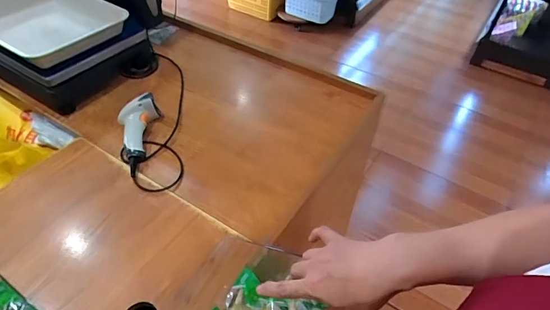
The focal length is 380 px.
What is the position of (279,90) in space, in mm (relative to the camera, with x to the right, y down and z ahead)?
(10, -159, 938)

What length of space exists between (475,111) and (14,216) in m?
2.228

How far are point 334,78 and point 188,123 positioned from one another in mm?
372

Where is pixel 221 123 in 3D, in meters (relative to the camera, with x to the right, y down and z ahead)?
(-0.120, -0.071, 0.852)

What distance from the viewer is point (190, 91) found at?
3.072 ft

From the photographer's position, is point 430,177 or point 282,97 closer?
point 282,97

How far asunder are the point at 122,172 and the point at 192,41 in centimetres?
49.7

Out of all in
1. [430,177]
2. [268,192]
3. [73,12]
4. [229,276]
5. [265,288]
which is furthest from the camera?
[430,177]

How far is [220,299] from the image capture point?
0.589 m

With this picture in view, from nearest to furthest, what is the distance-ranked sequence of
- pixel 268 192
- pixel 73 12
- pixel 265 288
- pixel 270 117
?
pixel 265 288
pixel 268 192
pixel 270 117
pixel 73 12

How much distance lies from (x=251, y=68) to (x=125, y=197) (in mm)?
473

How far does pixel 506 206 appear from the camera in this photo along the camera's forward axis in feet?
5.824

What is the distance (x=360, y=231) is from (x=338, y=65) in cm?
137.0

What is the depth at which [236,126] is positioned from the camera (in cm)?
84.6

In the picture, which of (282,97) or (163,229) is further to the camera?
(282,97)

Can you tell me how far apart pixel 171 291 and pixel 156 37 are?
0.783 meters

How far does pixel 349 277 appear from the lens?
0.345 meters

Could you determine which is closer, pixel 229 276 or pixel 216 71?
pixel 229 276

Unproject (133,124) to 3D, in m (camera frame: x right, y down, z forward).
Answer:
(-0.288, -0.061, 0.770)

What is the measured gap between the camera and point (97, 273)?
0.601 m

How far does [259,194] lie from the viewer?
710 millimetres

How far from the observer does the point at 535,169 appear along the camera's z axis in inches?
76.72

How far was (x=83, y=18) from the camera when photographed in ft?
3.188
